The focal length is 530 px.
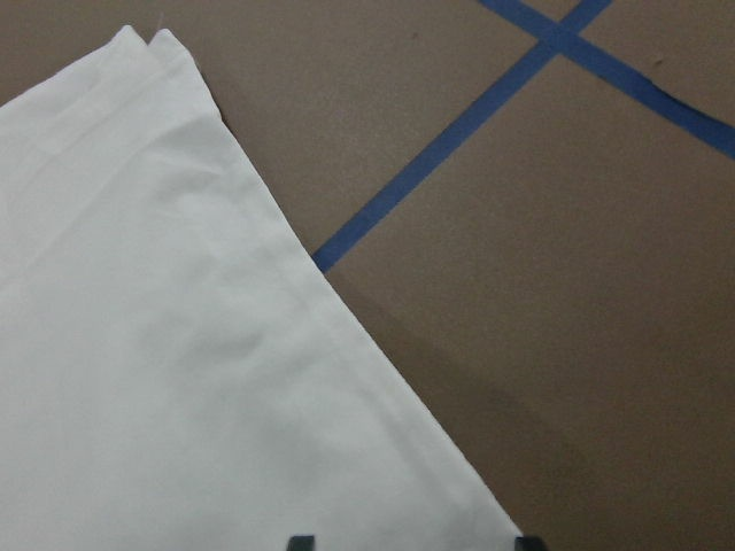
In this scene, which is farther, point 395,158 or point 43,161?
point 43,161

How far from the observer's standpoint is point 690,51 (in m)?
0.196

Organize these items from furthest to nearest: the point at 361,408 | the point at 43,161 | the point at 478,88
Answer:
the point at 43,161 → the point at 478,88 → the point at 361,408

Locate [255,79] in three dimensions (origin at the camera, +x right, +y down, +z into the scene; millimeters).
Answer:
(-56, -95, 261)

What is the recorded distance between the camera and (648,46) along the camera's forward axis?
0.662 ft

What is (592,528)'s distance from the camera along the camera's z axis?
15.7 centimetres

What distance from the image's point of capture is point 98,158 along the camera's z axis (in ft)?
0.897

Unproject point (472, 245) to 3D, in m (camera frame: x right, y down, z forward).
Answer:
(0.039, -0.011, 0.198)

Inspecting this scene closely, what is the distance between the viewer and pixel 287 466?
0.604 feet

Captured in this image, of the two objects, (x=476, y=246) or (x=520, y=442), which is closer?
(x=520, y=442)

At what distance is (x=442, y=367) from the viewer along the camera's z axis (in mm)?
186

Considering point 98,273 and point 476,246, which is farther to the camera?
point 98,273

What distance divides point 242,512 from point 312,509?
0.027 metres

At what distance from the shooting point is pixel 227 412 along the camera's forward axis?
197 mm

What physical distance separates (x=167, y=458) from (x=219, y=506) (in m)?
0.029

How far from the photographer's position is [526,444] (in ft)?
0.557

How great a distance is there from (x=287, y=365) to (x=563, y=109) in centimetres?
14.3

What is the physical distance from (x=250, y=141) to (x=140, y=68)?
0.092m

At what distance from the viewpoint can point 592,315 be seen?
177 millimetres

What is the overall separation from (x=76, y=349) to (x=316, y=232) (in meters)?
0.118

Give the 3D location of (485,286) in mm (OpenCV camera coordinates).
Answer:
(42, 5, 191)

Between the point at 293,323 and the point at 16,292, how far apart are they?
0.508 feet

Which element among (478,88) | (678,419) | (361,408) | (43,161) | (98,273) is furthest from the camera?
(43,161)
